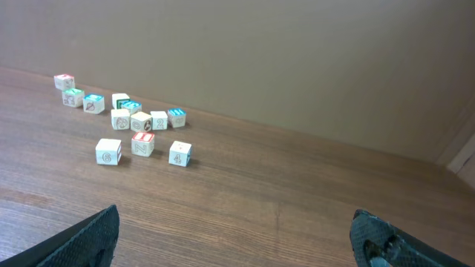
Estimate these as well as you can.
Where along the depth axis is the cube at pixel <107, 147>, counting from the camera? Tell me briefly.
Roughly 363 mm from the viewpoint.
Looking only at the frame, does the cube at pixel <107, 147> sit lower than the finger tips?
No.
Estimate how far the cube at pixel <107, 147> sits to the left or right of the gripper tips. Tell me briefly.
195 mm left, approximately.
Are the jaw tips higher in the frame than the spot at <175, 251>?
Yes.
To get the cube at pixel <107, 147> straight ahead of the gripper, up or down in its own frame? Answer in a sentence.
It's down.
